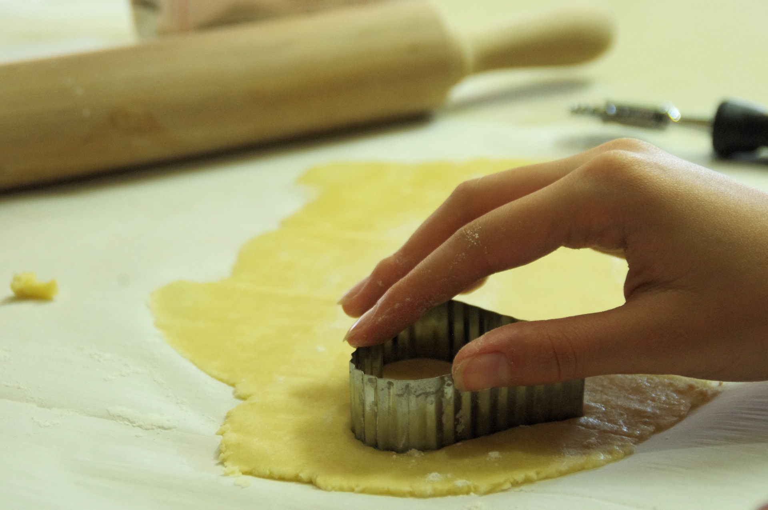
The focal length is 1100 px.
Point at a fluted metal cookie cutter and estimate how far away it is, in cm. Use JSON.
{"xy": [439, 395], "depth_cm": 29.8}
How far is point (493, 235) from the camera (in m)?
0.30
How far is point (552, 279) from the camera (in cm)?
41.0
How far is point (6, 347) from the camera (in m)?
0.37
